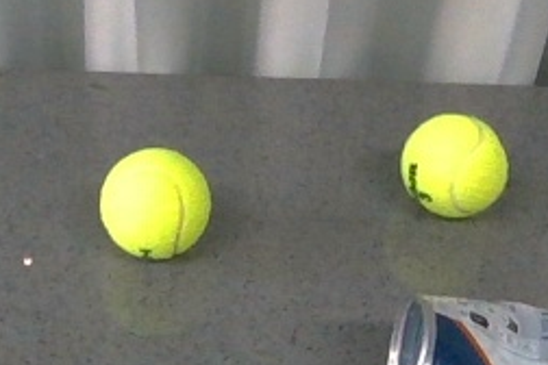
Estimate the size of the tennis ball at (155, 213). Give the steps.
True span ≈ 6.6 cm
Edge pixels: (155, 148), (155, 259)
Span in pixels = 259 - 148 = 111 px
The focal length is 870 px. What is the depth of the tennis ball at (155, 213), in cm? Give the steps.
Distance from the camera = focal length × true span / span in pixels = 870 × 6.6 / 111 = 51.7 cm
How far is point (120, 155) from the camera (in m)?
0.64
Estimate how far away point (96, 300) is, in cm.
50.1
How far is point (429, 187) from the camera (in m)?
0.57
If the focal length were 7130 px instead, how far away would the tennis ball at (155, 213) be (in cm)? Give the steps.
Distance from the camera = focal length × true span / span in pixels = 7130 × 6.6 / 111 = 423.9 cm
